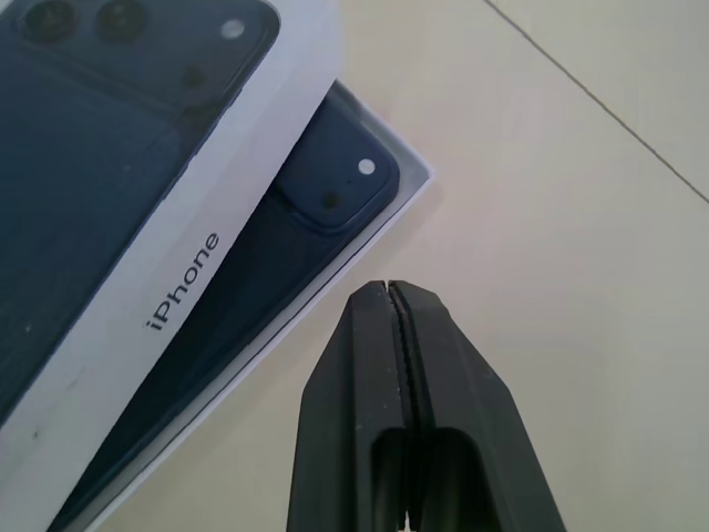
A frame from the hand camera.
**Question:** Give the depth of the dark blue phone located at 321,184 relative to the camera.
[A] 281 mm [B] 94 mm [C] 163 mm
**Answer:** [C]

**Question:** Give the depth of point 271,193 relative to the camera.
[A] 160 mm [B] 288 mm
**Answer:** [A]

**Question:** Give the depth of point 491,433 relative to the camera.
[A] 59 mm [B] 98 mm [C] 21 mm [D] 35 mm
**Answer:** [A]

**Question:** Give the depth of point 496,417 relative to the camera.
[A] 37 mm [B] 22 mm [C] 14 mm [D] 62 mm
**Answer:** [D]

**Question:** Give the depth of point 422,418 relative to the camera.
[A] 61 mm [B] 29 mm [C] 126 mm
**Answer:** [A]

